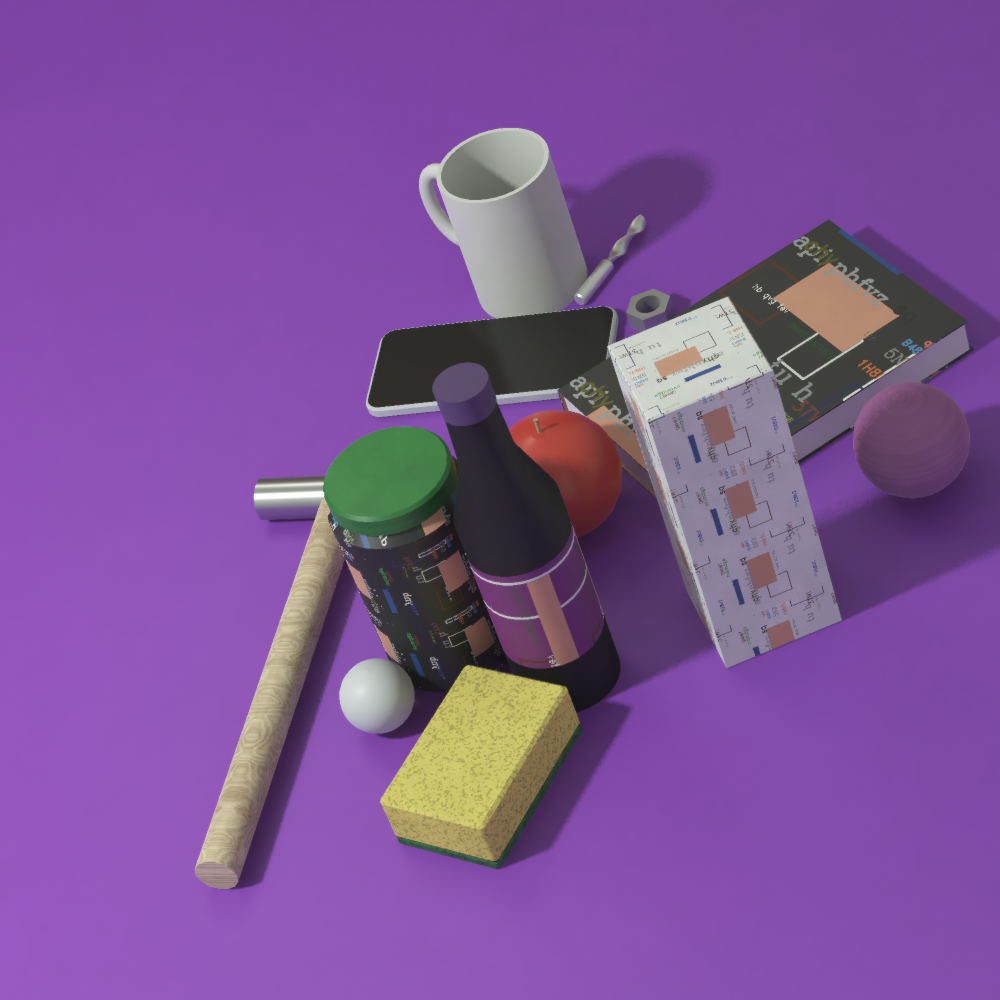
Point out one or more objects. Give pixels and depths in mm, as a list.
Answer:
- sponge [482,766]: 1596 mm
- nut [651,305]: 1881 mm

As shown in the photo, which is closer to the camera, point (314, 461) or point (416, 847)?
point (416, 847)

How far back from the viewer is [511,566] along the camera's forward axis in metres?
1.576

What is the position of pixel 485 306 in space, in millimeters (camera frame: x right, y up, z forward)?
(-9, 126, 1923)

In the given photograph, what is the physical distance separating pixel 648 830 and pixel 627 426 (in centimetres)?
29.6

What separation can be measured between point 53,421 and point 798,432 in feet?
1.731

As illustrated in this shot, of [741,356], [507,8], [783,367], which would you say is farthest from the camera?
[507,8]

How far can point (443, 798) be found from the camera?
1587 millimetres

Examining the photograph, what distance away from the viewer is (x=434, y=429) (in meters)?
1.860

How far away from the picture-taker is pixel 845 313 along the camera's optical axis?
1.798 m

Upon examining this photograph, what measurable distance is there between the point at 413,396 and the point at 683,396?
38.2 centimetres

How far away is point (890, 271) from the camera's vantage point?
1.814 m

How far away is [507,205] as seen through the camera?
1.845 m

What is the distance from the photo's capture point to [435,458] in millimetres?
1617

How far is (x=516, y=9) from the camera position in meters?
2.168

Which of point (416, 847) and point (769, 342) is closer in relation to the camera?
point (416, 847)

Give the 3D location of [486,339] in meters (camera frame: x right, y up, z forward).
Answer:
(-0.009, 0.103, 1.896)

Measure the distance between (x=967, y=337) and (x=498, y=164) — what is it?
332 millimetres
